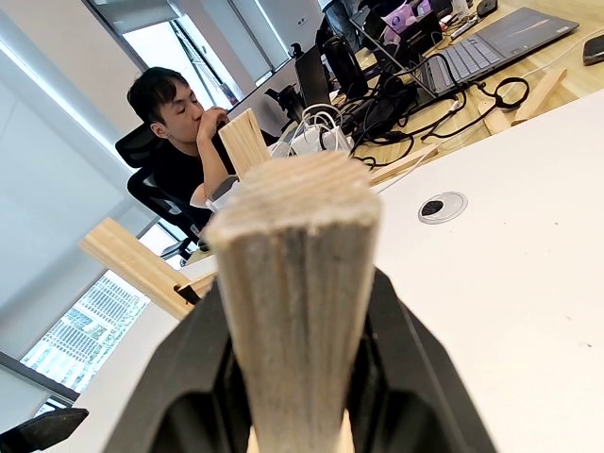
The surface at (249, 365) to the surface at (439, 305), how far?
24.7 cm
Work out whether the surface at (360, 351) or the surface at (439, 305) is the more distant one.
the surface at (439, 305)
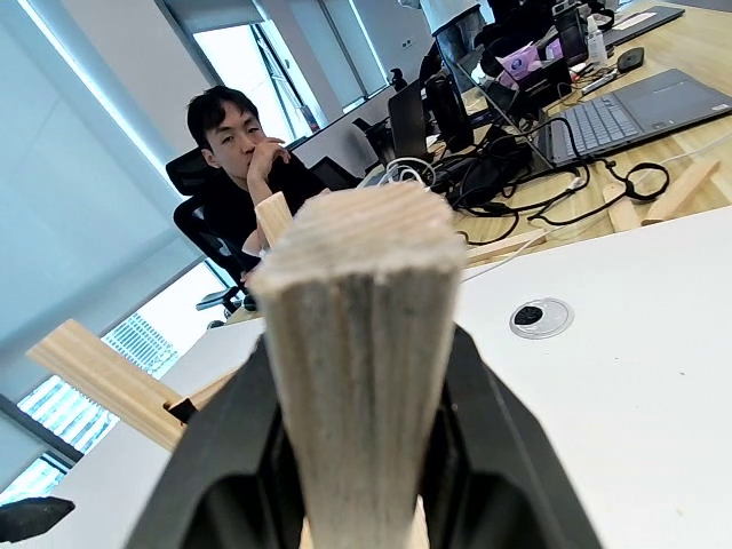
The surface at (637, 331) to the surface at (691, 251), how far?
10.9 cm
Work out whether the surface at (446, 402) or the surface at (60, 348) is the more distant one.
the surface at (60, 348)
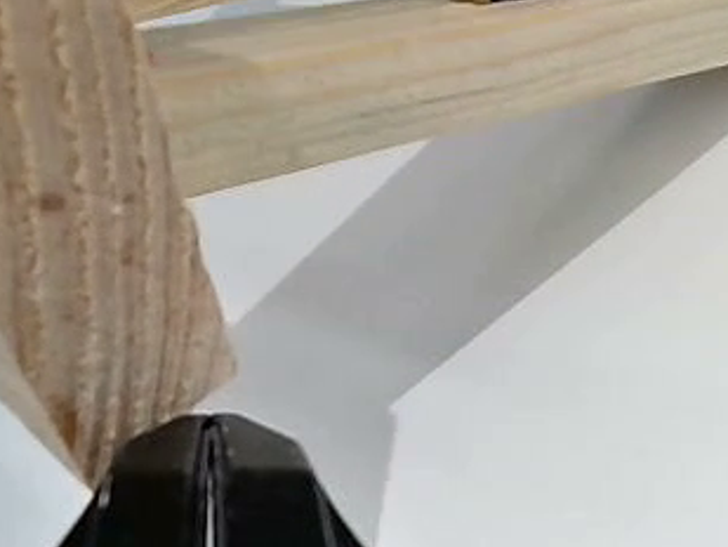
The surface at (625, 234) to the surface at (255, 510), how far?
16.5 cm
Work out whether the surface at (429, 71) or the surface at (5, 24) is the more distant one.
the surface at (429, 71)
